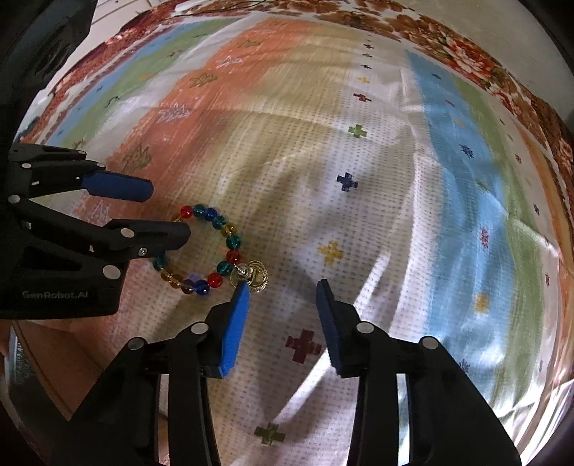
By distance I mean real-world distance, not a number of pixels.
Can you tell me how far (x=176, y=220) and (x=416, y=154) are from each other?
0.207m

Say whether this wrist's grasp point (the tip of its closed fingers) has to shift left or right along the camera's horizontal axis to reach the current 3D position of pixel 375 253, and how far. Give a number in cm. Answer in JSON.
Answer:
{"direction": "right", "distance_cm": 5.6}

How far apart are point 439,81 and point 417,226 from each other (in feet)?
1.120

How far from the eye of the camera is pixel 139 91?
210 millimetres

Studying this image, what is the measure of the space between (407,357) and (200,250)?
0.129 meters

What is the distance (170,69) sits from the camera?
0.758 ft

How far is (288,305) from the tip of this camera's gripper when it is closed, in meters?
0.008

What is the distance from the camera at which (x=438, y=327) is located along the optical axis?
0.117 m

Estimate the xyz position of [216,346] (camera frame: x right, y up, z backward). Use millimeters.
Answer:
(-25, -41, -70)

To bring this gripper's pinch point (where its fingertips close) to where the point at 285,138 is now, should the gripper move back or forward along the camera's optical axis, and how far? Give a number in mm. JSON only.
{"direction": "forward", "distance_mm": 39}

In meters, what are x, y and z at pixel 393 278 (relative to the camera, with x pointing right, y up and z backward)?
(0.069, -0.028, -0.127)

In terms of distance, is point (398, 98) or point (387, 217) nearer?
point (387, 217)

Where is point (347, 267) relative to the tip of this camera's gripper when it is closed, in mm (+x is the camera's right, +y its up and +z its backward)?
(36, 16, -1)

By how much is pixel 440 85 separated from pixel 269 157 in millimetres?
353

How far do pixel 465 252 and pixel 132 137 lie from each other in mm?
332

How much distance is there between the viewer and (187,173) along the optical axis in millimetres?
158

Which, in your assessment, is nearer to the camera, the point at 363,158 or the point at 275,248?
the point at 275,248

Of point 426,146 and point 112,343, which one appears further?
point 426,146

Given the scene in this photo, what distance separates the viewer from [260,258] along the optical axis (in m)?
0.134

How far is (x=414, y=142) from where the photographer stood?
6.72 inches

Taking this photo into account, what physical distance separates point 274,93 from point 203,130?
0.084 meters

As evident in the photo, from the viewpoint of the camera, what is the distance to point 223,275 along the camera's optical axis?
0.129m

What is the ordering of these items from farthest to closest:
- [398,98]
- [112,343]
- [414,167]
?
[398,98]
[414,167]
[112,343]

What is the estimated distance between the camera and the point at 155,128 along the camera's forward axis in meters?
0.179

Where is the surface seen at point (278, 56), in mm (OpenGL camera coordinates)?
(-11, 249, -233)

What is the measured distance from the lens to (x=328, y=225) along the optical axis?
0.141m

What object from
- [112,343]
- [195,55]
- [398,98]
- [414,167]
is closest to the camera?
[112,343]
